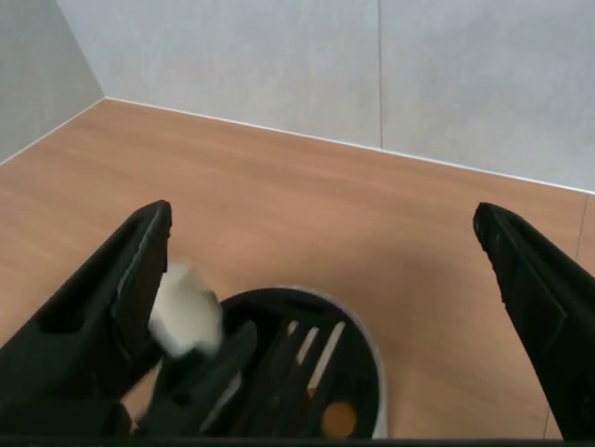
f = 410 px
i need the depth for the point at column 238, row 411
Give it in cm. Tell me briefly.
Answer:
Close to 24.4 cm.
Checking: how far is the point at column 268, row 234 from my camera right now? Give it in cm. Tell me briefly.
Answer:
Estimated at 64.1 cm.
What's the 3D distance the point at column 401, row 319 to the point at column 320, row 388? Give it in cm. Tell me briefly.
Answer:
About 27.3 cm apart.
